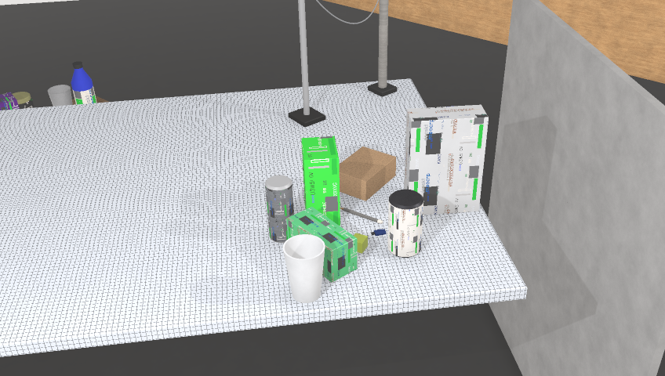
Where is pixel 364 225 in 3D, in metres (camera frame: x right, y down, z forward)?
(0.066, 0.078, 1.495)

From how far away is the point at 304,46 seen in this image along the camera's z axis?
1791mm

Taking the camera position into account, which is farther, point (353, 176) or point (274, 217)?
point (353, 176)

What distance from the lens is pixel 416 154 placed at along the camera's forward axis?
143.9 cm

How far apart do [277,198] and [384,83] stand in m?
0.75

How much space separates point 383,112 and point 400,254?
0.63m

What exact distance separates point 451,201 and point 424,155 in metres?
0.13

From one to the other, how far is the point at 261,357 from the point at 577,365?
998 mm

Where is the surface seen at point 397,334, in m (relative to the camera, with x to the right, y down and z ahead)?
(0.217, 0.493, 2.405)

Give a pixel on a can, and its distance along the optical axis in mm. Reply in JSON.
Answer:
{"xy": [278, 206], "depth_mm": 1396}

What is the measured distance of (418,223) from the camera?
136.2cm

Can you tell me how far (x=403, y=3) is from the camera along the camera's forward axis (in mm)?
4920

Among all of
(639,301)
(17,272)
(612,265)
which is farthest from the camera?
(612,265)

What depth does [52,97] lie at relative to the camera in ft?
7.50

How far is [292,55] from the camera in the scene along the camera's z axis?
448.7 centimetres

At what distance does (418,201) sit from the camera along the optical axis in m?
1.35

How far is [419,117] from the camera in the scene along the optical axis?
141.0cm

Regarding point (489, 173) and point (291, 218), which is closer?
point (291, 218)
